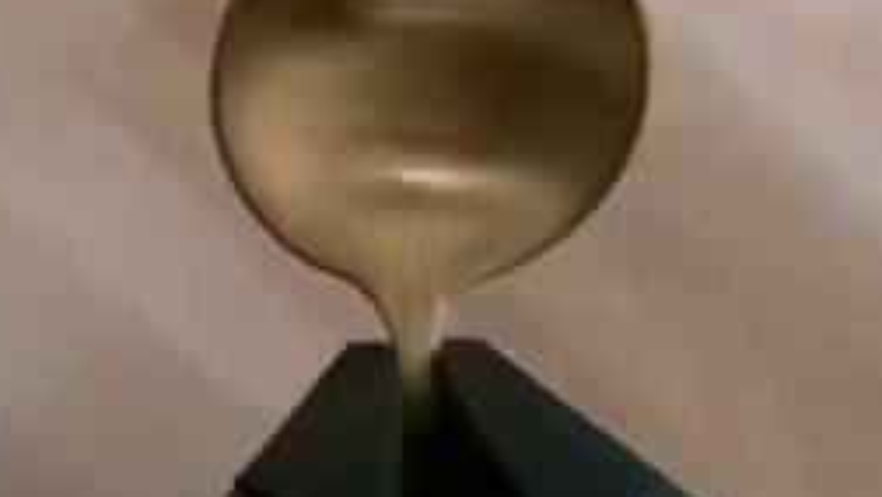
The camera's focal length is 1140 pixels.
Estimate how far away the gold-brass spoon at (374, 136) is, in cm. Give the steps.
Actual size ~ 3.7 cm
Edge pixels: (217, 43), (554, 243)
Size in pixels = sqrt((554 - 217)**2 + (243 - 43)**2) = 392 px
Depth = focal length * actual size / size in pixels = 1140 * 3.7 / 392 = 10.8 cm
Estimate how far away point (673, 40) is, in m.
0.162
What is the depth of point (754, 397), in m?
0.153
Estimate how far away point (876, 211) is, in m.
0.161
